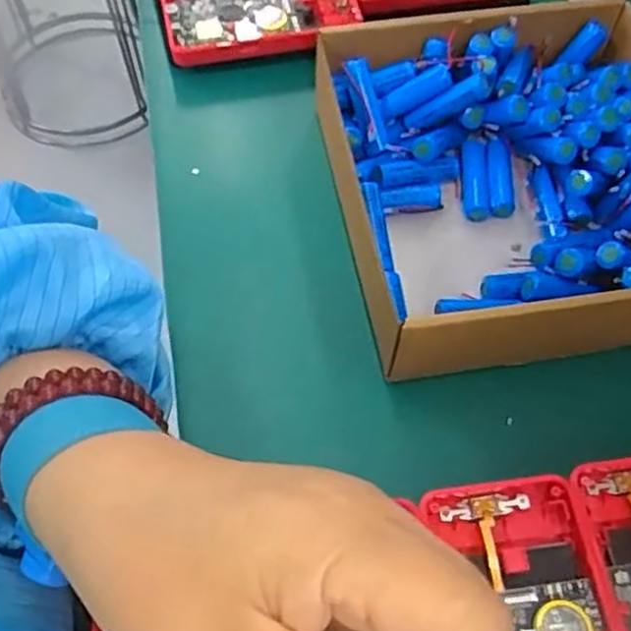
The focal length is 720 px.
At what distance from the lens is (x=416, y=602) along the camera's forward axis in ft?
0.484

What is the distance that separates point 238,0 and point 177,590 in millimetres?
419

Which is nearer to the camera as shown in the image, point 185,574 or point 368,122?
point 185,574

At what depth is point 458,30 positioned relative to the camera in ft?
1.403

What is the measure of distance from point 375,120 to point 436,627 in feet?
1.047

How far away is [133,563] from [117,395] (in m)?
0.071

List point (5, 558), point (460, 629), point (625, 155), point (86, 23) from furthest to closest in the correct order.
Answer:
1. point (86, 23)
2. point (625, 155)
3. point (5, 558)
4. point (460, 629)

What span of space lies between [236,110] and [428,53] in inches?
5.09

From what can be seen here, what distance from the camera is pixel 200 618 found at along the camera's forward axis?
0.511 ft

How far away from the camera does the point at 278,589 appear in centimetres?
15.5

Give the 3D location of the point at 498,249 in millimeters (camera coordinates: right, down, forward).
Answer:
(103, -37, 409)

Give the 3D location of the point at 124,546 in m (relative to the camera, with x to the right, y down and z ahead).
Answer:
(-0.045, 0.055, 0.168)

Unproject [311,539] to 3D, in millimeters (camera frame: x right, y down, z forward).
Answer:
(-1, 49, 155)

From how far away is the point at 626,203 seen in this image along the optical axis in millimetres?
379

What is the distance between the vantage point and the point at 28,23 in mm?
1700

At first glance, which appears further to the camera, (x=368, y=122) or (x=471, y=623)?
(x=368, y=122)

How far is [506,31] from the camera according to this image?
1.403 ft

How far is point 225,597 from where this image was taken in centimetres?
15.5

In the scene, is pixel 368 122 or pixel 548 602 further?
pixel 368 122

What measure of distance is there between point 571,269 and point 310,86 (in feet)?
0.702

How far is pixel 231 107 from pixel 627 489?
33.3 centimetres

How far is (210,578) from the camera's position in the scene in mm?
156

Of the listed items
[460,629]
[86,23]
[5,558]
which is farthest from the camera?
[86,23]
